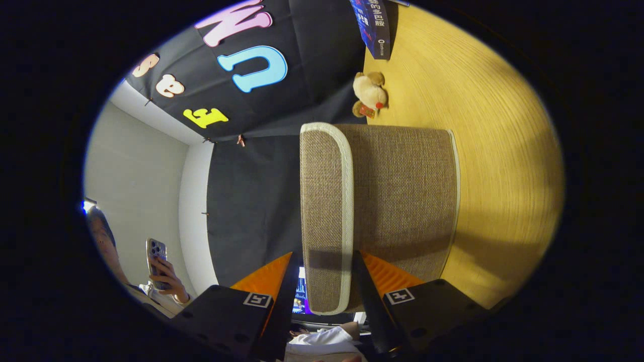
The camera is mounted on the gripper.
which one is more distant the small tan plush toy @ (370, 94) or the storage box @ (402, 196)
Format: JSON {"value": "small tan plush toy"}
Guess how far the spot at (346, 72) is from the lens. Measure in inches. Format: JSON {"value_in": 23.3}
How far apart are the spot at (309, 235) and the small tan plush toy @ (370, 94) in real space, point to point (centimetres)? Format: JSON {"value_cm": 40.7}
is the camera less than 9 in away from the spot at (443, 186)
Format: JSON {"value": true}
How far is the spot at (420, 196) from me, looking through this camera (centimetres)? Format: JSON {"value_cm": 14.3}
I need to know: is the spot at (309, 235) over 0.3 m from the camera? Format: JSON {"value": false}
